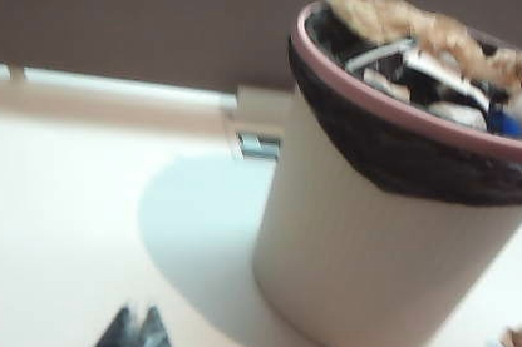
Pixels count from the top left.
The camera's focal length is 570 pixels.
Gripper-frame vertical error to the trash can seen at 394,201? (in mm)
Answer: 185mm down
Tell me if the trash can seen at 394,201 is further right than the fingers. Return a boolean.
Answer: true
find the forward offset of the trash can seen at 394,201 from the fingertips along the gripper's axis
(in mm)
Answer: 264mm
